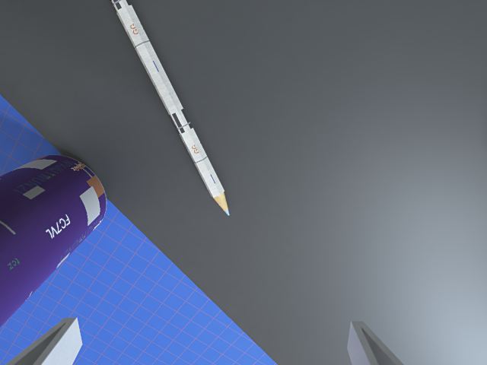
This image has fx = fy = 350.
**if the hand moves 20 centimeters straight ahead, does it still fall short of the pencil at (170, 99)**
No

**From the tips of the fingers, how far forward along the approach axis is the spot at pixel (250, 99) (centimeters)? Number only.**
10.6

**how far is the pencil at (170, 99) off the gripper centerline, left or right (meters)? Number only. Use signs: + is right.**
-0.031

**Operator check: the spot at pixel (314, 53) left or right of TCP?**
right

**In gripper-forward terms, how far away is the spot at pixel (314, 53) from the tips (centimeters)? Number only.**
10.4

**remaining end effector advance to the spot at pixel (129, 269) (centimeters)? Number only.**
11.3

